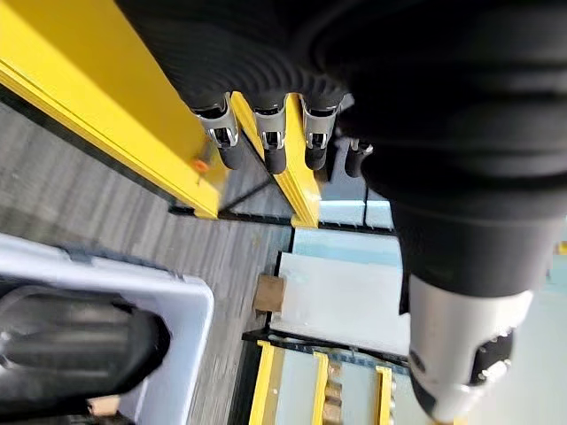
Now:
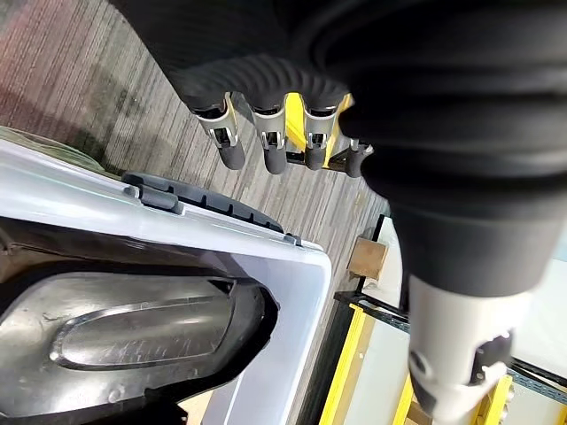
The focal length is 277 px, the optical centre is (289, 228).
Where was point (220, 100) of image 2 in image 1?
on the gripper
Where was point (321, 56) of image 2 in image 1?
on the gripper
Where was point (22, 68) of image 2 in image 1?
out of view
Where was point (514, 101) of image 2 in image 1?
on the gripper
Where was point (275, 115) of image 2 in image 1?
on the gripper
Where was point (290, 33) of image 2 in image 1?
on the gripper
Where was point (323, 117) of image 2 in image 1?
on the gripper
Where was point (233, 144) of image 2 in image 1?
on the gripper
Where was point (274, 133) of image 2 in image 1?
on the gripper
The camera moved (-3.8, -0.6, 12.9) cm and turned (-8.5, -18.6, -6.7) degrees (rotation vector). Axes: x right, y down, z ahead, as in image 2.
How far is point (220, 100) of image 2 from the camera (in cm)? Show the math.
In image 1: it moves with the camera, so can't triangulate
Depth ~ 15.7 cm
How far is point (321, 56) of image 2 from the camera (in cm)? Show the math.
In image 1: it moves with the camera, so can't triangulate
Depth ~ 8.9 cm
